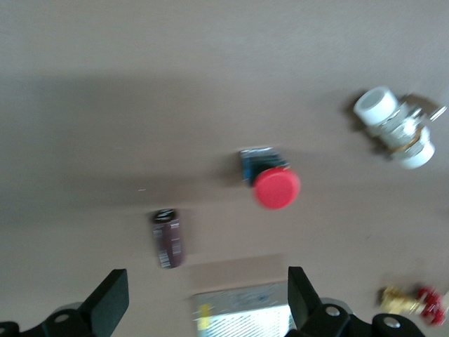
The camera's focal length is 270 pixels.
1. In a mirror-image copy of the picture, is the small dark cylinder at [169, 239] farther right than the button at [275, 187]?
yes
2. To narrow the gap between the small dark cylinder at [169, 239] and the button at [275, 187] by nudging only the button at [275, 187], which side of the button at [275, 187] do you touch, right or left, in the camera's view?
right
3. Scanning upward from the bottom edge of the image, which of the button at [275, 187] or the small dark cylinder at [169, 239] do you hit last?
the button
